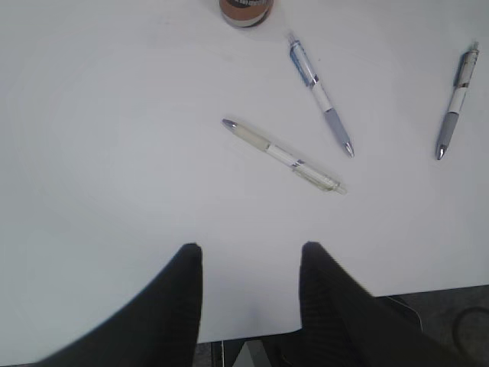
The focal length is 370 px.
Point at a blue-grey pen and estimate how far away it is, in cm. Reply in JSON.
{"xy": [298, 53], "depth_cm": 40.0}
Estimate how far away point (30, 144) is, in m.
0.363
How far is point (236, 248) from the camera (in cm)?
37.3
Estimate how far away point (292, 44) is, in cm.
40.5
